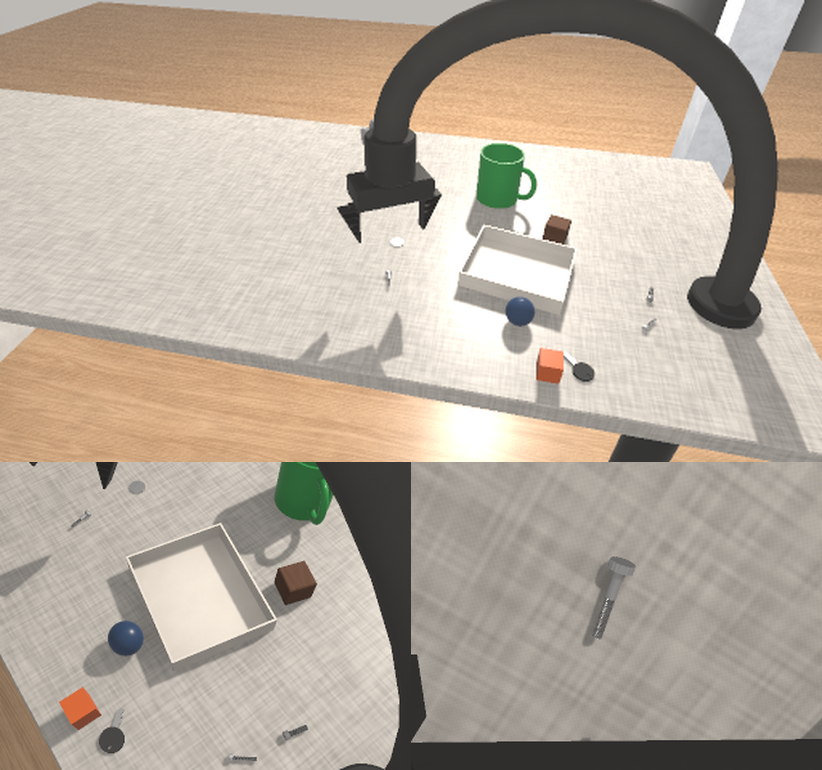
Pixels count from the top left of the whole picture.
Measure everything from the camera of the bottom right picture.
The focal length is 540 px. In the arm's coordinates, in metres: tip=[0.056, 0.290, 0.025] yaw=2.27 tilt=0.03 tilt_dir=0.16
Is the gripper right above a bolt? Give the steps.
Bolt: pixel (612, 591)
Going straight down, the gripper lands at: (628, 575)
Offset right in the image ≈ -0.006 m
Offset up in the image ≈ -0.004 m
Image right, in the arm's axes = (cos(yaw), sin(yaw)) = (cos(2.27), sin(2.27)) = (-0.644, 0.765)
Image up, in the arm's axes = (-sin(yaw), cos(yaw)) = (-0.765, -0.644)
Move = offset right * image right + offset up * image up = -0.006 * (-0.644, 0.765) + (-0.004) * (-0.765, -0.644) = (0.007, -0.002) m
Target = tip + move = (0.056, 0.290) + (0.007, -0.002) = (0.063, 0.288) m
Distance to move = sqrt(0.007^2 + (-0.002)^2) = 0.007 m
Lined up (within 0.02 m)? 0.007 < 0.02, so yes
